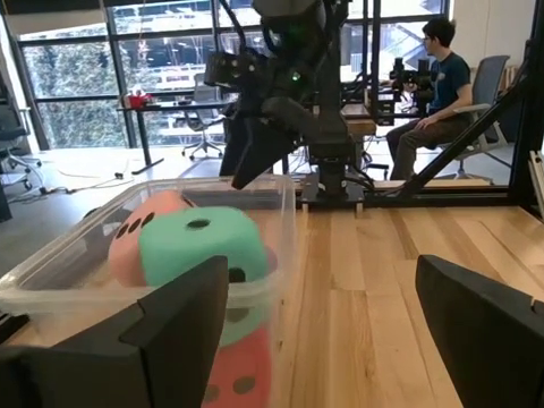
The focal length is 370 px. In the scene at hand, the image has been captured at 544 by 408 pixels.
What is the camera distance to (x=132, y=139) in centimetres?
459.9

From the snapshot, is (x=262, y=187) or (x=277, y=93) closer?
(x=277, y=93)

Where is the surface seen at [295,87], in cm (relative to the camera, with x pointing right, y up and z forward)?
(2.6, 12.6, 39.9)

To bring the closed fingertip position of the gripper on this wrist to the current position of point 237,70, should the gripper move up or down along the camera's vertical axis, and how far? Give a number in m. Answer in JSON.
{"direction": "up", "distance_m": 0.156}

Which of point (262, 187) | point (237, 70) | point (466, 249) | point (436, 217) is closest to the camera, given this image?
point (237, 70)

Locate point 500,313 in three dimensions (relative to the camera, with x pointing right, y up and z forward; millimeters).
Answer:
(44, -21, 68)

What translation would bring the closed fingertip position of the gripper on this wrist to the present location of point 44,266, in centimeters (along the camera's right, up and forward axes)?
(-18.2, -2.6, 16.7)

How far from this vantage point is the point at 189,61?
13.836 feet

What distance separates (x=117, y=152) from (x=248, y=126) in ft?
15.537

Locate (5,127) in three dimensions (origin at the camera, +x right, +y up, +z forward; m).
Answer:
(-2.678, 0.769, 3.820)

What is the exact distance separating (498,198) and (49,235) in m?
3.142

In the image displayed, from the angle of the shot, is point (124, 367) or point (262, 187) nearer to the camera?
point (124, 367)

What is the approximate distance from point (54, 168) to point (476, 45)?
4.917 m

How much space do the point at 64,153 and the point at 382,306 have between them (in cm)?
518.2

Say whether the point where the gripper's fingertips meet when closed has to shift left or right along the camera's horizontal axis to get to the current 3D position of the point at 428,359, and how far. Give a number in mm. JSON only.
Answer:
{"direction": "right", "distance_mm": 134}

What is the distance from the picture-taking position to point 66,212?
11.269 feet

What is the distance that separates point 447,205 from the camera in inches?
27.72

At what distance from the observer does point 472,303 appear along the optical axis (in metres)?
0.077

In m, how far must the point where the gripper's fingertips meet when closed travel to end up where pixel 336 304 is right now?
0.348

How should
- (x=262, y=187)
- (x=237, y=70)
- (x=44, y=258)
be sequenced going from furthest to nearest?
(x=262, y=187)
(x=237, y=70)
(x=44, y=258)

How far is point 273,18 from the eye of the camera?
13.29 inches

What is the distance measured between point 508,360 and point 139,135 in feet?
15.857

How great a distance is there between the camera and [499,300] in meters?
0.072

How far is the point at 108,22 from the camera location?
13.877 feet

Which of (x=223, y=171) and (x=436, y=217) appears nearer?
(x=223, y=171)

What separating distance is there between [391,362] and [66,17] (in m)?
5.173

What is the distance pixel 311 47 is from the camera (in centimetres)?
39.1
